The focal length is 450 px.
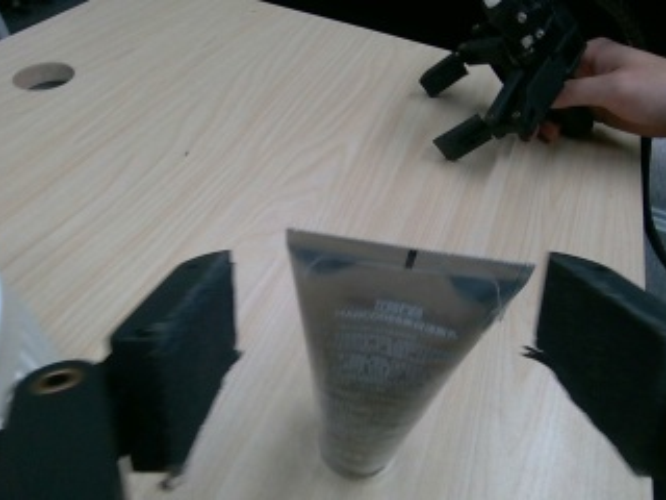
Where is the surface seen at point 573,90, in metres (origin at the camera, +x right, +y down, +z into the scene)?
(0.180, -0.120, 0.331)

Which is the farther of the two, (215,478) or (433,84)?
(433,84)

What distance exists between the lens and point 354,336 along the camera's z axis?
126 millimetres

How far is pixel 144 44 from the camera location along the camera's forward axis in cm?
46.1

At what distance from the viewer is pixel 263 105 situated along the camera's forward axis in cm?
40.3

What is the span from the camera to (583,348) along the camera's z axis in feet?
0.265

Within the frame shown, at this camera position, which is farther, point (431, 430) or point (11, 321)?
point (431, 430)

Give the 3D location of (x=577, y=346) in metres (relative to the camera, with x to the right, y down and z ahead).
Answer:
(0.046, 0.018, 0.083)

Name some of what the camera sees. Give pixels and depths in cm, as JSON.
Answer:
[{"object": "tube", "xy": [396, 353], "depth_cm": 12.7}, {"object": "desk", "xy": [250, 136], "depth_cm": 37.2}]

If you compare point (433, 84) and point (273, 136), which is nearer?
point (273, 136)

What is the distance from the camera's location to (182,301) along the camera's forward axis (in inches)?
3.06

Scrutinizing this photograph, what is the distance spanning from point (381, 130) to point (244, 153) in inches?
4.70

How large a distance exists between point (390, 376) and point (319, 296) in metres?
0.035

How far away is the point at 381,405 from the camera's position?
14.7 centimetres

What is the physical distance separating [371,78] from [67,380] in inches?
16.94

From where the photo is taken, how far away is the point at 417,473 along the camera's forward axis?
0.212m

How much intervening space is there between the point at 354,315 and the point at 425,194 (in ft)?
0.774

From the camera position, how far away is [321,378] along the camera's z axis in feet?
0.494
